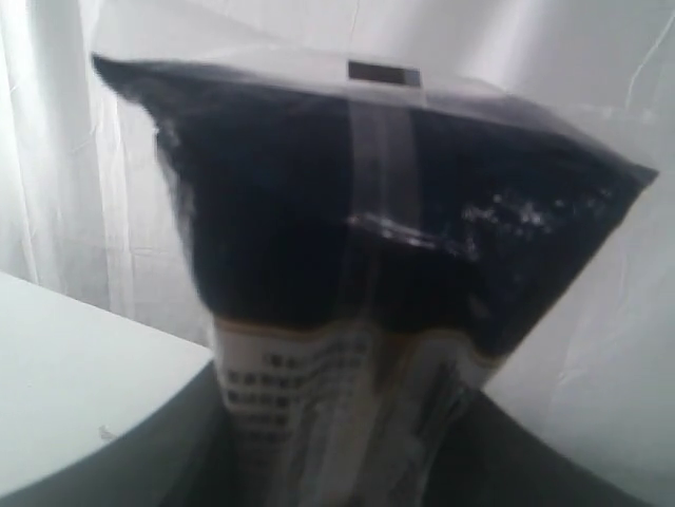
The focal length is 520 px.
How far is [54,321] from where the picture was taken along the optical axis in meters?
0.967

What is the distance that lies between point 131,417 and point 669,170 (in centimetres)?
77.9

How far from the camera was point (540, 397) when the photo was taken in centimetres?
78.5

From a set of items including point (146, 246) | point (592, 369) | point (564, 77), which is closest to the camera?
point (564, 77)

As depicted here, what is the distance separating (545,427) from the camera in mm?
805

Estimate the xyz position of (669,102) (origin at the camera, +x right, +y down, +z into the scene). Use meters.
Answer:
(0.373, -0.141, 0.588)

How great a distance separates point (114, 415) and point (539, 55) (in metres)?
0.741

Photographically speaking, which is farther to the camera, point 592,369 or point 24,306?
point 24,306

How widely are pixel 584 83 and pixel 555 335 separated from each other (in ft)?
1.135

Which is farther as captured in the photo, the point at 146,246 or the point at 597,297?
the point at 146,246

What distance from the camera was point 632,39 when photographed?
57.8 cm

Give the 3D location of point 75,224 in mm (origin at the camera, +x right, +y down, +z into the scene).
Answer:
(-464, -8, 932)

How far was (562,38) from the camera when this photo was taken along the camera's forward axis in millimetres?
587

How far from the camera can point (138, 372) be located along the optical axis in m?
0.850

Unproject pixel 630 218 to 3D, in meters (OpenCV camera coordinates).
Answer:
(0.363, -0.014, 0.649)

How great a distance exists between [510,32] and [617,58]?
0.392ft

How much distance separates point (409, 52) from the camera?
0.622 m

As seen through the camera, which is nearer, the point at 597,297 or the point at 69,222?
the point at 597,297

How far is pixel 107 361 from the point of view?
87.1cm

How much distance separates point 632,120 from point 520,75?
0.137 m

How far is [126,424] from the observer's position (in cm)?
74.4

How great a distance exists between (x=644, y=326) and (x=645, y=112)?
28.7cm

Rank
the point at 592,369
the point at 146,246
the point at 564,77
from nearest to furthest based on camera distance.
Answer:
1. the point at 564,77
2. the point at 592,369
3. the point at 146,246
